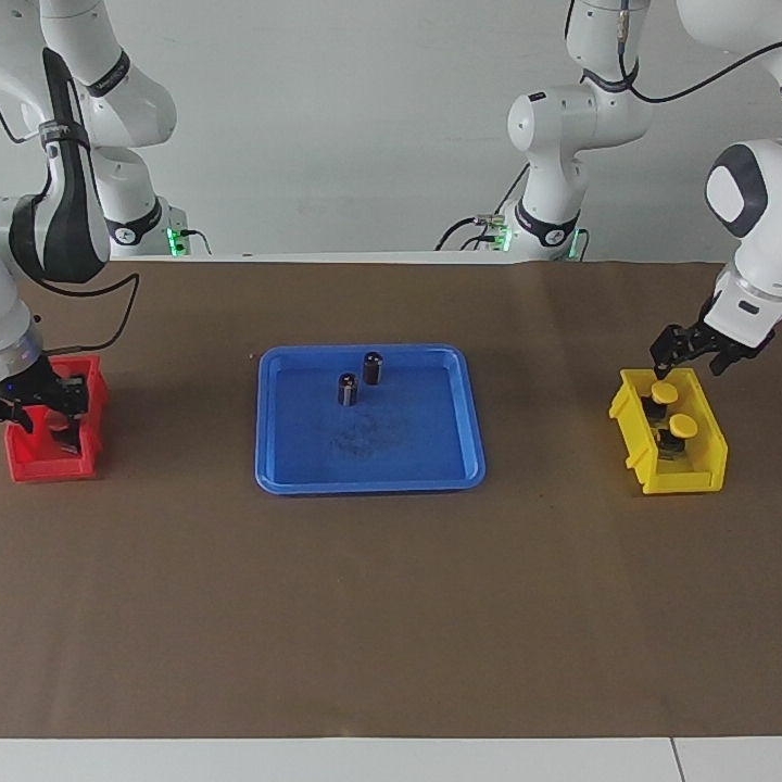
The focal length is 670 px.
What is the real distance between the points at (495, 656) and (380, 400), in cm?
41.3
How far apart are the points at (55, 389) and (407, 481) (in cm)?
49.3
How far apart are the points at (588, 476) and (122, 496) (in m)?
0.683
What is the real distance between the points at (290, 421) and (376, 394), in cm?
14.6
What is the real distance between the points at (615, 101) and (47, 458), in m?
1.063
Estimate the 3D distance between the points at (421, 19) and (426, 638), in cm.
132.2
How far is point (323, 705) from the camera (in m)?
0.803
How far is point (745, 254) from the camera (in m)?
0.761
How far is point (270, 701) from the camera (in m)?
0.805
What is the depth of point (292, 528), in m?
0.937
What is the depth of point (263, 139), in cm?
174.0
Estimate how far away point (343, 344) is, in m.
1.103
